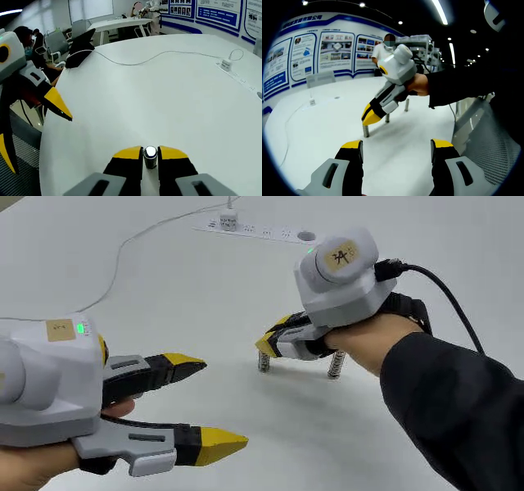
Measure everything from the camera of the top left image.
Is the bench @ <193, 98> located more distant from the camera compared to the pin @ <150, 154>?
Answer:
yes
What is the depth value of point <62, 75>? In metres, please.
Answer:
0.411 m
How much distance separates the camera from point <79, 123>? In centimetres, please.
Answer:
22.7 cm
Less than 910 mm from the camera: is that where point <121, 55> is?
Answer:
yes
